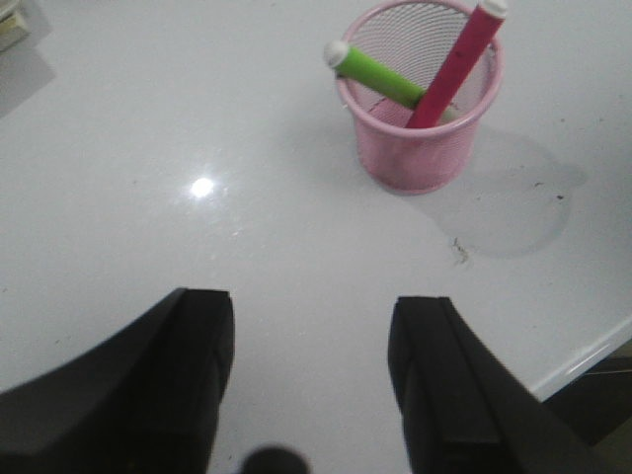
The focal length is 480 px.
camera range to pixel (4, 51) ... 450 mm
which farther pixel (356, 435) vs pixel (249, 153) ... pixel (249, 153)
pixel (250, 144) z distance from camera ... 379 mm
